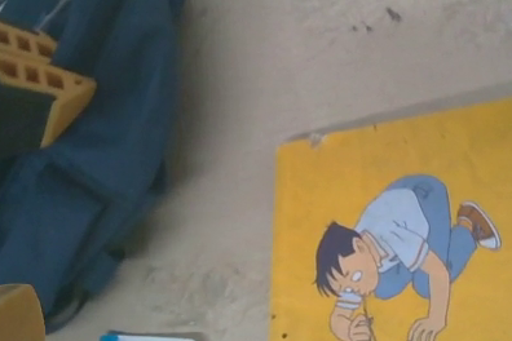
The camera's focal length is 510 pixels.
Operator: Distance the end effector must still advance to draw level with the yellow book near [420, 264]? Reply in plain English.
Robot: Projected onto the approach axis, the distance from the fingertips to the yellow book near [420, 264] comes to 11.1 centimetres.
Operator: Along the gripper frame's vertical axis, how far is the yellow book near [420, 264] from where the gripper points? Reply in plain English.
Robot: The up/down offset of the yellow book near [420, 264] from the tool axis, in the gripper's own frame, is 8.8 centimetres down.
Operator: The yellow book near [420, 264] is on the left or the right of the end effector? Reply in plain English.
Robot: The lateral correction needed for the yellow book near [420, 264] is to the right.
